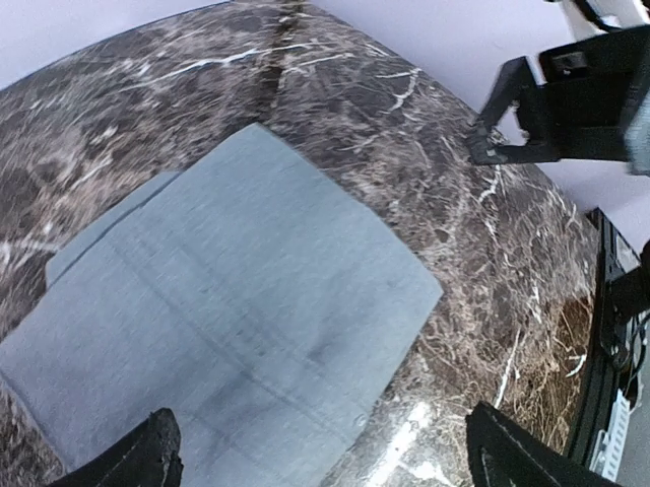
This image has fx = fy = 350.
Query: please estimate depth for the spot at (207, 56)
No need to be exact.
Result: about 14 inches
Query: The spot at (212, 16) vs the spot at (85, 126): is the first one nearer the camera?
Result: no
Query: What distance separates the spot at (277, 39) from the camera? No need to be exact.
Result: about 17 inches
Query: Taking depth into account, what's the distance between the spot at (207, 56) and the spot at (571, 361)? No need to be exact.
Result: about 22 inches
Query: Farther one, the spot at (571, 361) or the spot at (282, 392)?
Result: the spot at (571, 361)
